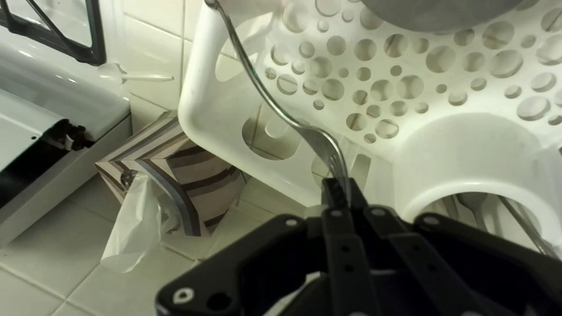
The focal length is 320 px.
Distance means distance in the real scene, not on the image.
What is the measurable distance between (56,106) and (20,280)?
0.242m

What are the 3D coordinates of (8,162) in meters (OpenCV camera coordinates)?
(-0.293, 0.002, 0.344)

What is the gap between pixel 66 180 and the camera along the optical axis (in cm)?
42.6

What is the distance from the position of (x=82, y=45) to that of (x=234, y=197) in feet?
1.018

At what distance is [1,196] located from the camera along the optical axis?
35.5 centimetres

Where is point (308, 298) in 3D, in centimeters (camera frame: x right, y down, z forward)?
(0.7, 3.7, 8.7)

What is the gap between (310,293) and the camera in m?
0.089

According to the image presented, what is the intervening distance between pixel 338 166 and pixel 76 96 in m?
0.481

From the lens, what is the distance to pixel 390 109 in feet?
1.114

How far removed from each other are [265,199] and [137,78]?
25.3 cm

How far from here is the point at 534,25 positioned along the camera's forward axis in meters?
0.260

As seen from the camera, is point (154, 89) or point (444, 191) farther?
point (154, 89)

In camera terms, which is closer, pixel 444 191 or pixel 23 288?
pixel 444 191

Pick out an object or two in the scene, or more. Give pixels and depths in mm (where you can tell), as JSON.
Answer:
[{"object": "white dish rack", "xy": [208, 102], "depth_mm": 302}, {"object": "striped tissue box", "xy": [188, 176], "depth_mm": 341}, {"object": "metal fork", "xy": [275, 106]}, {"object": "white utensil cup", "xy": [466, 144], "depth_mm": 280}]

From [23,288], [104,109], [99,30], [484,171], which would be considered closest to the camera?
[484,171]

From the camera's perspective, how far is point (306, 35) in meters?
0.324

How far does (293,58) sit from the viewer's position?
1.120 ft

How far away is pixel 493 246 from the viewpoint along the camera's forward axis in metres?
0.104
